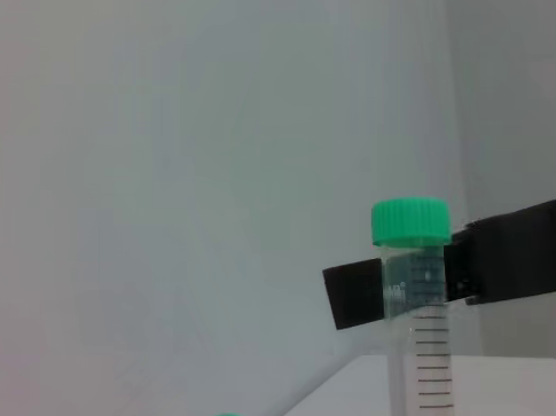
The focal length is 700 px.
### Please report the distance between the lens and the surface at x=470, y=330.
approx. 106.1 centimetres

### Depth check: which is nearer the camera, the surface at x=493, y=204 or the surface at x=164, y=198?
the surface at x=164, y=198

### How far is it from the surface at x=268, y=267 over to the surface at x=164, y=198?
approx. 15.4 centimetres

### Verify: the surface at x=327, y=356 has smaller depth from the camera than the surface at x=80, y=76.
no

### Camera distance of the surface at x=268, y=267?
approx. 65.3 centimetres

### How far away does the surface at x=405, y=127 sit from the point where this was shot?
approx. 97.2 centimetres

